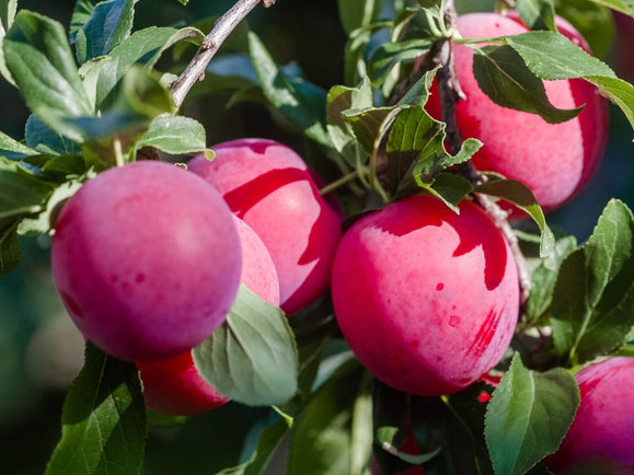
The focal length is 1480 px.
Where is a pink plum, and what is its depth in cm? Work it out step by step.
Position in the image: (425, 293)
Edges: (399, 201), (453, 390)
Size in pixels = sqrt((453 - 399)^2 + (390 - 201)^2) = 197 px
Physical size: about 4.5 cm
Distance = focal length * physical size / size in pixels = 1480 * 4.5 / 197 = 33.8 cm
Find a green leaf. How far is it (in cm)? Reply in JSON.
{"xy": [87, 467], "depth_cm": 31.7}
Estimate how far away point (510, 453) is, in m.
0.323
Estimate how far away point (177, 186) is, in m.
0.293
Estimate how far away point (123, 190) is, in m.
0.289
